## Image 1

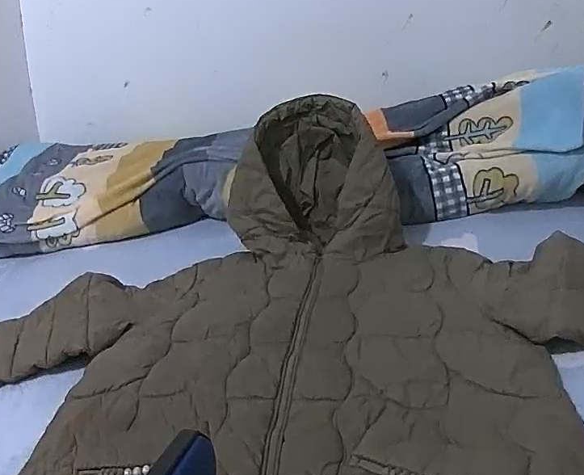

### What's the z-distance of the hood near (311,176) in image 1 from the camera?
0.792 m

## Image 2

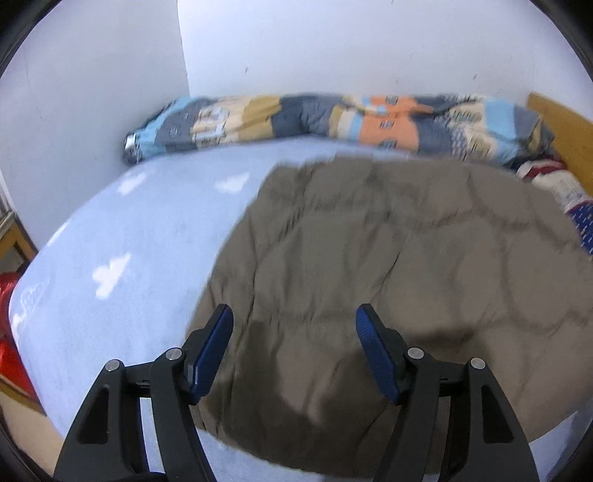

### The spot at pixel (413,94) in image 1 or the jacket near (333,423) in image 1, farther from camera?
The spot at pixel (413,94) in image 1

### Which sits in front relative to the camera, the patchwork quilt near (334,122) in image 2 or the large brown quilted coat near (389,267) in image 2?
The large brown quilted coat

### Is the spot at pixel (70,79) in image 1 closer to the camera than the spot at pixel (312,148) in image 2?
No

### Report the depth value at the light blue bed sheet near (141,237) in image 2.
0.342 m

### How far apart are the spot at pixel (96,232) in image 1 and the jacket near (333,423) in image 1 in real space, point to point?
0.694 m

